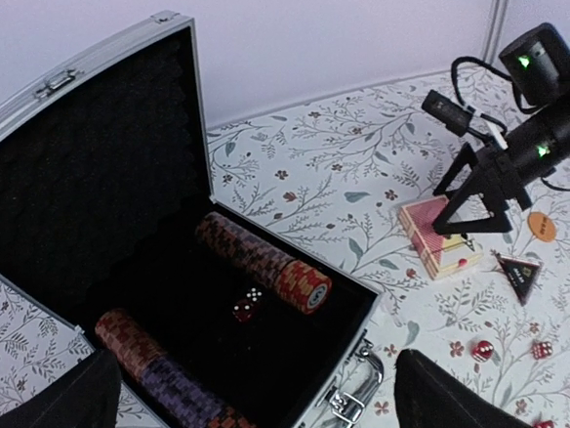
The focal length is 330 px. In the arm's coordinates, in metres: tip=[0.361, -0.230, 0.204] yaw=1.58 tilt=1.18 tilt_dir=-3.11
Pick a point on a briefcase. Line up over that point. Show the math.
Briefcase: at (80, 195)
Spot straight below the gripper: (271, 419)
Error right in the image ≈ -0.132 m
Error up in the image ≈ 0.128 m
Image right, in the arm's axes = (cos(yaw), sin(yaw)) = (cos(1.58), sin(1.58)) = (-0.009, 1.000)
Image up, in the arm's axes = (-sin(yaw), cos(yaw)) = (-1.000, -0.009)
Move = error right × image right + error up × image up = -0.132 × (-0.009, 1.000) + 0.128 × (-1.000, -0.009) = (-0.127, -0.133) m
Goal = tip + move = (0.361, -0.230) + (-0.127, -0.133) = (0.234, -0.363) m
Distance to move = √((-0.127)² + (-0.133)²) = 0.184 m
Lined up before the move (within 0.02 m)? 0.184 ≥ 0.02, so no
